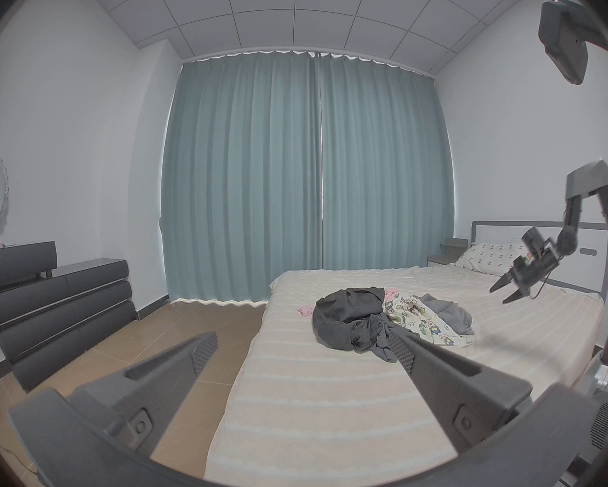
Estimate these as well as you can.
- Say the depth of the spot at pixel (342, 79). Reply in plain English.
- Somewhere near 161 centimeters.
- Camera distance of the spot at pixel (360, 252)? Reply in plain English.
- I'd estimate 181 centimeters.
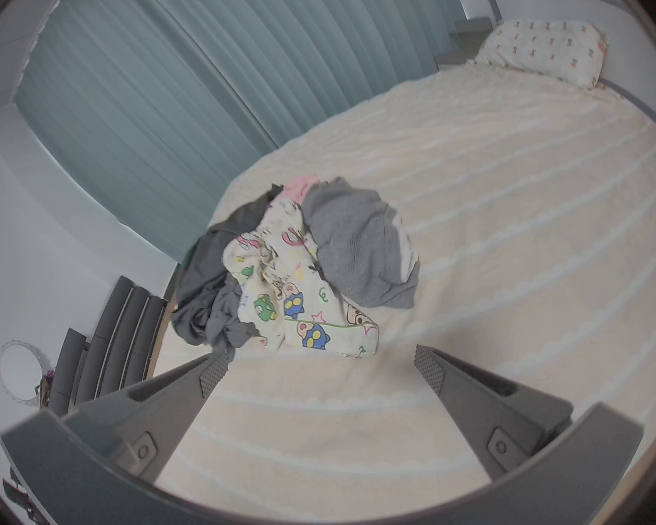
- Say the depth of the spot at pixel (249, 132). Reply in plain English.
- Somewhere near 112 centimeters.
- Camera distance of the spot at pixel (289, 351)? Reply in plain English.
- I'd estimate 29 centimeters.
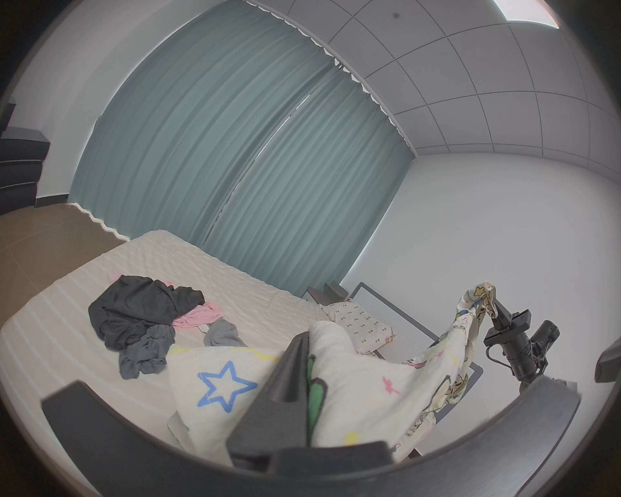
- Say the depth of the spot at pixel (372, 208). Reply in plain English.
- Somewhere near 204 centimeters.
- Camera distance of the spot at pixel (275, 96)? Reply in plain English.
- I'd estimate 124 centimeters.
